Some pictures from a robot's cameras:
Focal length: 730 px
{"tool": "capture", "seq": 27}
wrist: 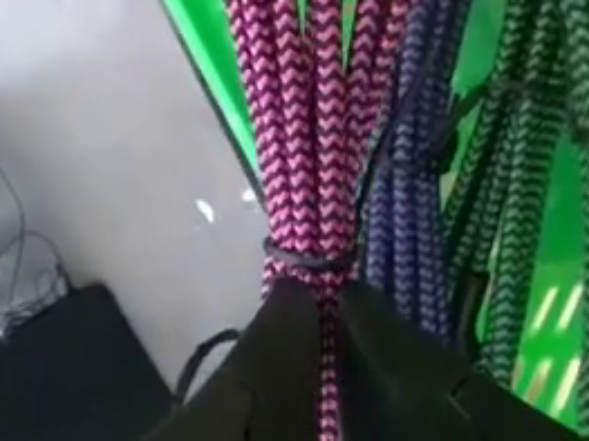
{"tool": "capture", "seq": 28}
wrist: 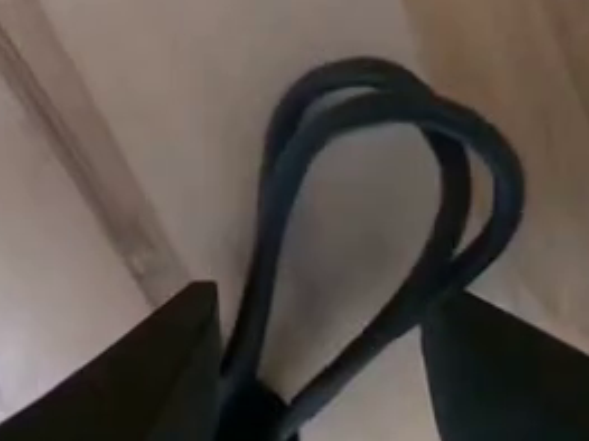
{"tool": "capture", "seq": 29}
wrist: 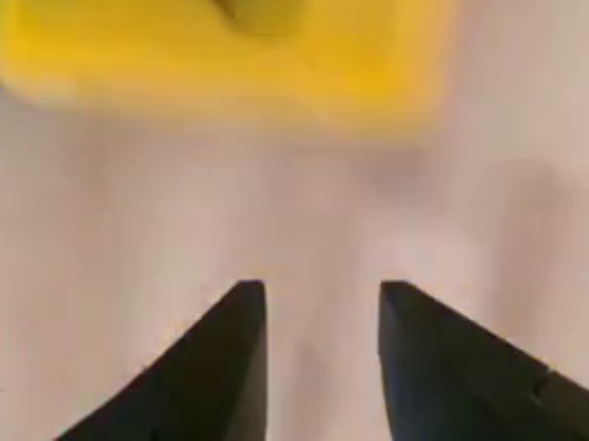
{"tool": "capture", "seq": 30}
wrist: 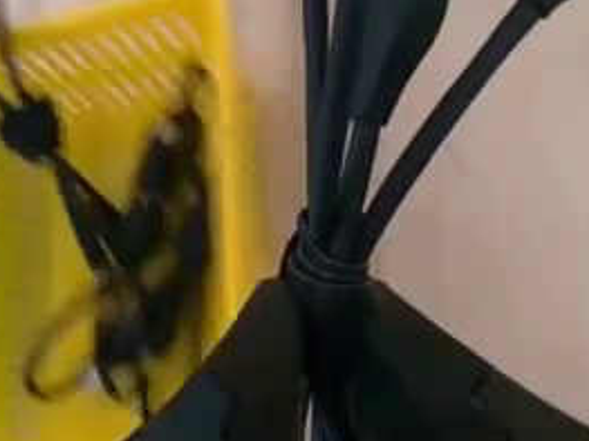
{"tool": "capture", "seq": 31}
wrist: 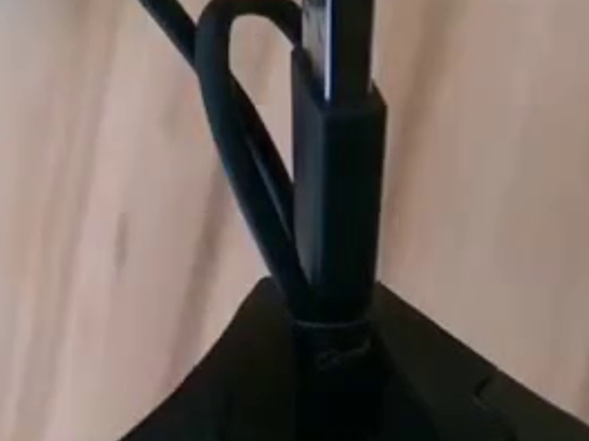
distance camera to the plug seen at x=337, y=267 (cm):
9
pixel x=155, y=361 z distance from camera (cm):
30
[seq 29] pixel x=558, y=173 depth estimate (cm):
24
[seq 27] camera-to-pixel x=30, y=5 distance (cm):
179
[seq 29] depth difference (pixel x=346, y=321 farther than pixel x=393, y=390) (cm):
15
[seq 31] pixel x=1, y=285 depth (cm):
33
